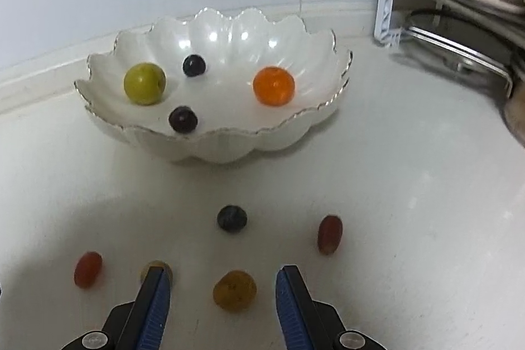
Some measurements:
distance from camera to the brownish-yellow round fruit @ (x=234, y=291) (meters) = 0.206
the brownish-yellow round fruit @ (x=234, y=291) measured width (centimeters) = 2.7
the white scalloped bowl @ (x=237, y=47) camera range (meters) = 0.431
